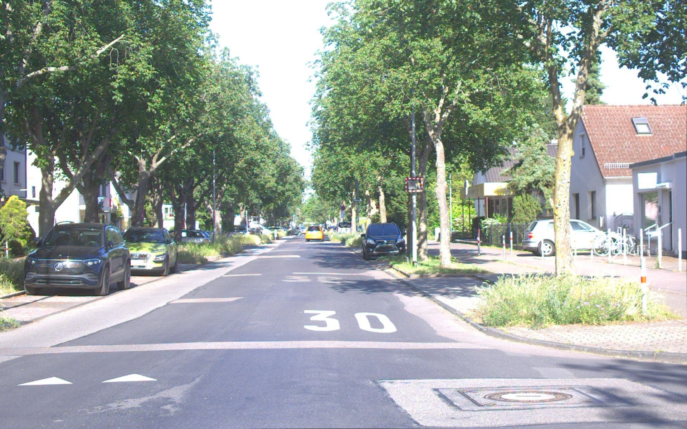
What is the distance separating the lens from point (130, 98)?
34.1 metres

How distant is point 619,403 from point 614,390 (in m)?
0.94

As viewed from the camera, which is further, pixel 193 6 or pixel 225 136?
pixel 225 136

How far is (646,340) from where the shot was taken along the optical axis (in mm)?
14954

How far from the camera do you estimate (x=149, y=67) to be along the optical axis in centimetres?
3096

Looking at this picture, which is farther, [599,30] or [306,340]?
[599,30]

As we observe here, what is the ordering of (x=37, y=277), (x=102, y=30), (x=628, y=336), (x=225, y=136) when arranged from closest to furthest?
(x=628, y=336) < (x=37, y=277) < (x=102, y=30) < (x=225, y=136)

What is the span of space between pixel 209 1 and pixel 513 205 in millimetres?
43392

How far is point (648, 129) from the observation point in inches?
2114

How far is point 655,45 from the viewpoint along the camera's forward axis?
20156 millimetres

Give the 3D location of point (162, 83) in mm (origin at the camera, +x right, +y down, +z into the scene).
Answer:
(-5297, -3729, 36401)

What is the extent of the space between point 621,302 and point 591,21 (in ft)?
17.7

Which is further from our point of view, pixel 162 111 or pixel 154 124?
pixel 154 124

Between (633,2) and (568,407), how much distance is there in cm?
967

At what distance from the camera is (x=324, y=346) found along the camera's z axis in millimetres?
14943

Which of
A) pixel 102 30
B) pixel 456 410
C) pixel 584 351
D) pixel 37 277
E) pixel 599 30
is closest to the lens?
pixel 456 410

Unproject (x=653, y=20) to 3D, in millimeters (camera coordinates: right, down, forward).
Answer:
(4295, -2590, 16869)

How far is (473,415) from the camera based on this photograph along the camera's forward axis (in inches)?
365

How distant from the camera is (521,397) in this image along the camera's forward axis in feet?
33.8

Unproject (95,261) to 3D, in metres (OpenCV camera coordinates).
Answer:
(-5.49, 1.13, 27.42)

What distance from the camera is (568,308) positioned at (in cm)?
1692

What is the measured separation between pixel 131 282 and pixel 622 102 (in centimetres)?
3950

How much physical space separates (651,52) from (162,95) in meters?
20.0
